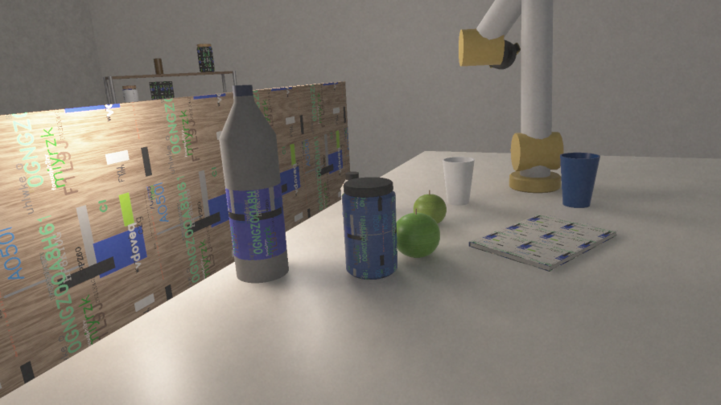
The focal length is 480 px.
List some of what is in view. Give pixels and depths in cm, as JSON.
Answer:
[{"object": "book", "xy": [543, 241], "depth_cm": 86.8}, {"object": "cup", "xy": [458, 179], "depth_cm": 112.5}, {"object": "bottle", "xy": [253, 191], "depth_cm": 73.6}]

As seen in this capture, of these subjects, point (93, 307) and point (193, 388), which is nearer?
point (193, 388)

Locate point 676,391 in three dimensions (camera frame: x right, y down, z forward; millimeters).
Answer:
(317, 190, 481)

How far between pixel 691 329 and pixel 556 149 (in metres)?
0.684

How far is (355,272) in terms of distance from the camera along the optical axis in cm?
76.9

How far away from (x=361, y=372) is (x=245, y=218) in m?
0.323

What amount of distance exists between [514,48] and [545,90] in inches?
11.13

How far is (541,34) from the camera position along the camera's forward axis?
1.179 meters

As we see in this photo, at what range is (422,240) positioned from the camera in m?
0.807

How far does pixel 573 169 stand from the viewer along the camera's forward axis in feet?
3.469

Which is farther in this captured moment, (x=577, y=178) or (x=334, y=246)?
(x=577, y=178)

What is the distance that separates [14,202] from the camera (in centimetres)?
84.0

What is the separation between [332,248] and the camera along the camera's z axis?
0.910 metres

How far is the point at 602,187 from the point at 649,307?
2.197ft

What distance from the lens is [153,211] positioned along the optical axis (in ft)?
3.671

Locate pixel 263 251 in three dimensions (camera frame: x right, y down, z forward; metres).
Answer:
(-0.155, 0.079, 0.764)

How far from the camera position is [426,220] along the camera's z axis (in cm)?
82.0

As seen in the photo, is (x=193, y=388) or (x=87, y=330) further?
(x=87, y=330)
